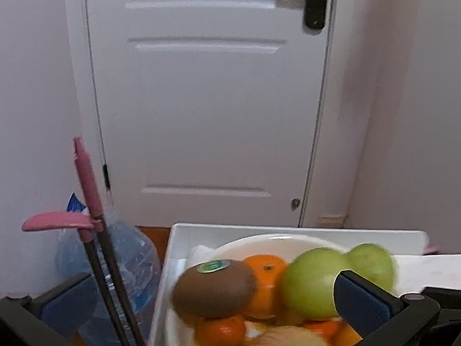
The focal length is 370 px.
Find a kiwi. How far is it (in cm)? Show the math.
Pixel: (219, 287)
Endpoints: (172, 289), (256, 288)
Apparent size = sqrt((256 - 172)^2 + (289 - 288)^2) = 84 px
Physical size ≈ 5.9 cm
Distance from the camera = focal length * physical size / apparent size = 370 * 5.9 / 84 = 26.0 cm
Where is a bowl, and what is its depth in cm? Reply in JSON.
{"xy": [180, 336], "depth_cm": 25.0}
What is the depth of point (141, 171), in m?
1.361
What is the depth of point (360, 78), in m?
1.103
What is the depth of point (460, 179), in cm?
66.0
